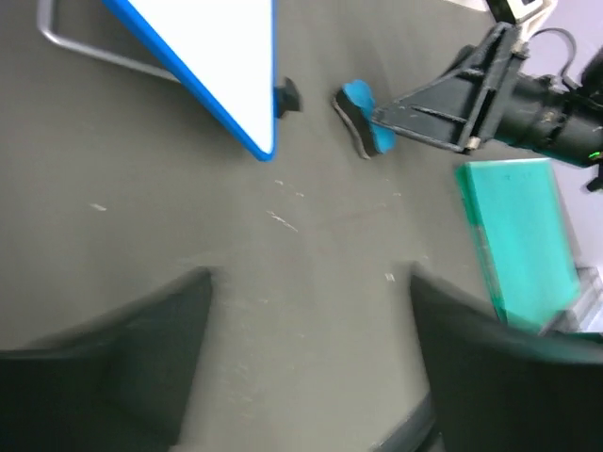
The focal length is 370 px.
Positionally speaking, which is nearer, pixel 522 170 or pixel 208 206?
pixel 208 206

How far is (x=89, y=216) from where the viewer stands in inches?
8.08

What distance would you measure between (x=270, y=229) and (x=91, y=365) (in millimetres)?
216

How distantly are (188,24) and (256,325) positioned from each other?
0.605 feet

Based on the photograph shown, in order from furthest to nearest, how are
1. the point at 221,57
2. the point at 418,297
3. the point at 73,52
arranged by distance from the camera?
the point at 73,52, the point at 221,57, the point at 418,297

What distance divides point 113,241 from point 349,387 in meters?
0.205

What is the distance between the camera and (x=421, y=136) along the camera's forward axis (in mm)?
318

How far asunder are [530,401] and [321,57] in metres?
0.356

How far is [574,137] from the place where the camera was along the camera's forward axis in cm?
31.5

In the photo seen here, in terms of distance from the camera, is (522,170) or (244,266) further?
(522,170)

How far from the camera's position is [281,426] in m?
0.249

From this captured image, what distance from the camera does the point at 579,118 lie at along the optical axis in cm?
31.1

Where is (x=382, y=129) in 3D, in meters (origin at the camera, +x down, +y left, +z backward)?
(-0.093, -0.072, -0.351)

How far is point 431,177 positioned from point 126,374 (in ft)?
1.358

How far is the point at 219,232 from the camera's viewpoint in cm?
25.2

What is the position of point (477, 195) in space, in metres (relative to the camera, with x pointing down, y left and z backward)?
(-0.040, -0.219, -0.469)

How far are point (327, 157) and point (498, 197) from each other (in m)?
0.305

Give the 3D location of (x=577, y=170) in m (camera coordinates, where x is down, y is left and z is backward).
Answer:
(-0.109, -0.529, -0.711)

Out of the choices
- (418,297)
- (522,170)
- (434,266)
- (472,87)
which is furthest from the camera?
(522,170)

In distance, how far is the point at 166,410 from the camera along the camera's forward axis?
0.313 feet

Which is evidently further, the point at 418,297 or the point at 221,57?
the point at 221,57

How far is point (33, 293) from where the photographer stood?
0.182 m

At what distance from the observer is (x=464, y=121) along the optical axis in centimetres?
30.7
